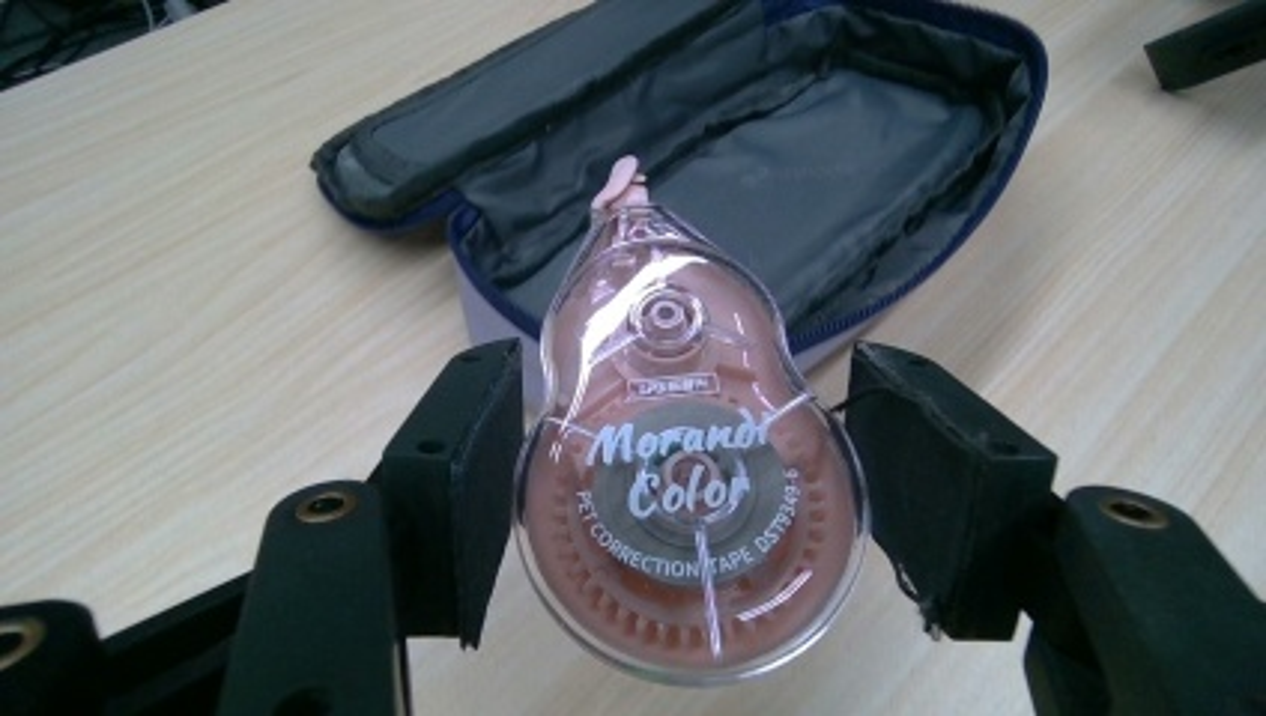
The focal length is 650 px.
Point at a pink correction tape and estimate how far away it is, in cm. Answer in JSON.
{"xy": [691, 514], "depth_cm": 7.8}
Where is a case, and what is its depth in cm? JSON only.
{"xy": [825, 120], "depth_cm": 27.7}
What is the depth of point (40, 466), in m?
0.211
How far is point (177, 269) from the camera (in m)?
0.259
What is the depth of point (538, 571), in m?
0.080
